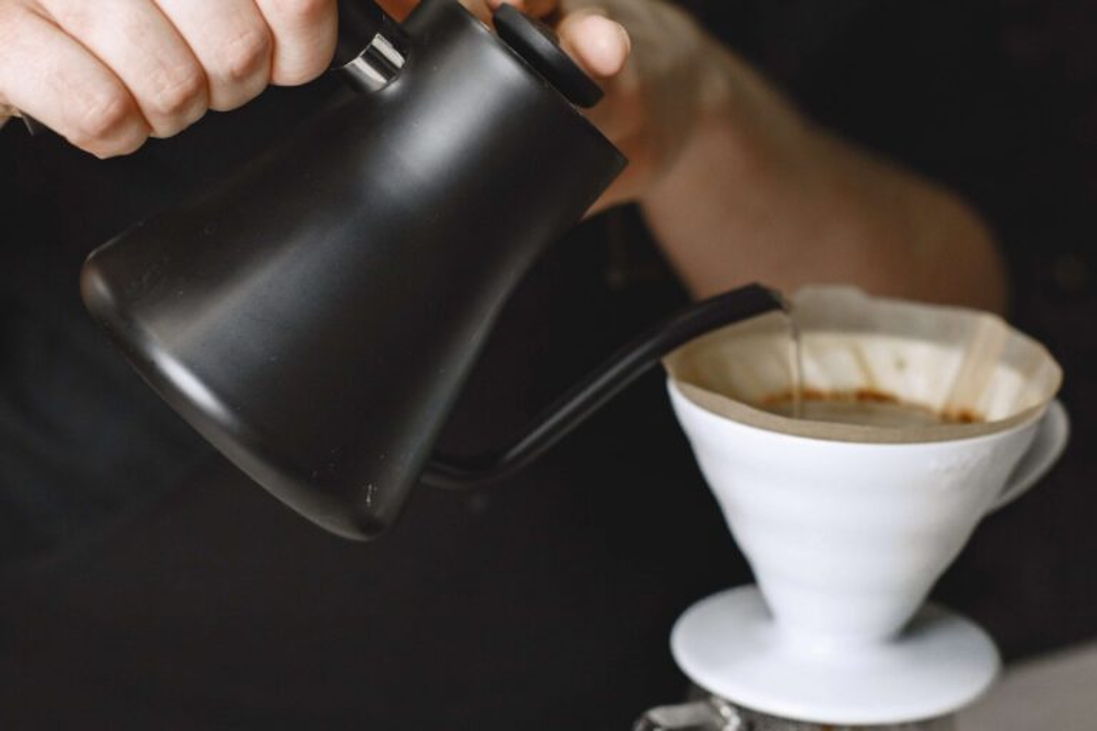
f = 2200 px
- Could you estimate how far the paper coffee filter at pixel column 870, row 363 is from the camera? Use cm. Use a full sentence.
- From where the picture was taken, the paper coffee filter at pixel column 870, row 363 is about 67.8 cm away.
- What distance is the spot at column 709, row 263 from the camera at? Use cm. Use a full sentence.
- Measured from the camera, the spot at column 709, row 263 is 82.8 cm away.
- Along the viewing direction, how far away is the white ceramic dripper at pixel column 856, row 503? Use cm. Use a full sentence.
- From the lens, the white ceramic dripper at pixel column 856, row 503 is about 60.1 cm away.
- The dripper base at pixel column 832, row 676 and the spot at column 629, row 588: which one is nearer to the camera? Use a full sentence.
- When the dripper base at pixel column 832, row 676 and the spot at column 629, row 588 are compared by distance to the camera, the closer is the dripper base at pixel column 832, row 676.
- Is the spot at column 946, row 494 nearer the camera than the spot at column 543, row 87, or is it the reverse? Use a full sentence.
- From the camera's viewpoint, the closer of the spot at column 946, row 494 and the spot at column 543, row 87 is the spot at column 543, row 87.
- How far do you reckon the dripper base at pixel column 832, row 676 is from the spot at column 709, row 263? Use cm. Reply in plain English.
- Straight-line distance, the dripper base at pixel column 832, row 676 to the spot at column 709, row 263: 23.3 cm.
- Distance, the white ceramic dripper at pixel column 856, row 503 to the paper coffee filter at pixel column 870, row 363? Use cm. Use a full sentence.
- The vector from the white ceramic dripper at pixel column 856, row 503 to the paper coffee filter at pixel column 870, row 363 has a length of 8.7 cm.
